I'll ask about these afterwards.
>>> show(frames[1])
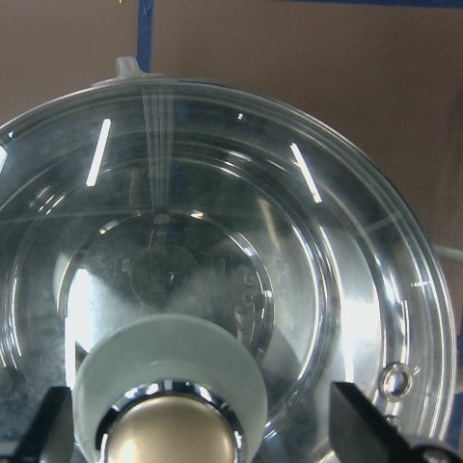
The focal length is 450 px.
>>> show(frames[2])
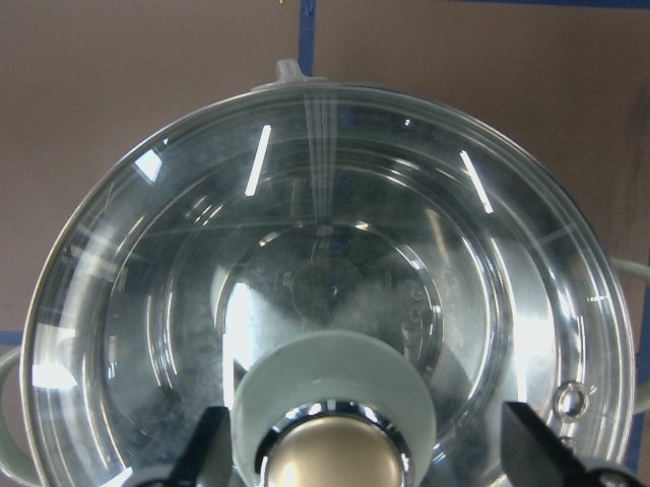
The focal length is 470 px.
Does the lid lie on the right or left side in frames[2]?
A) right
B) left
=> A)
